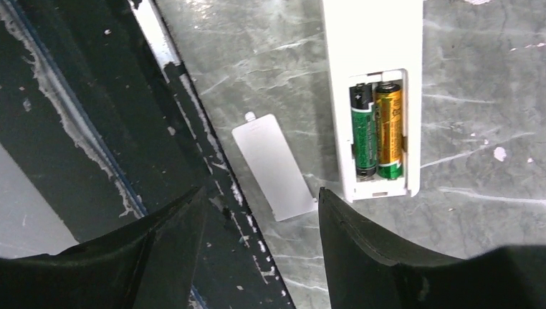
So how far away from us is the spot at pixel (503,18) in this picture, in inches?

It's 5.0 inches away.

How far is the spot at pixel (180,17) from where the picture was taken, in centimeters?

I'd say 13.9 centimeters.

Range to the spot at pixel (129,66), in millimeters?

About 150 millimeters.

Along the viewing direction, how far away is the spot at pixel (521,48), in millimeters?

About 132 millimeters from the camera.

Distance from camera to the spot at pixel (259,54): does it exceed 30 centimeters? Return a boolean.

False

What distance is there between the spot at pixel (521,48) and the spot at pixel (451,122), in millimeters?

My estimate is 40 millimeters.

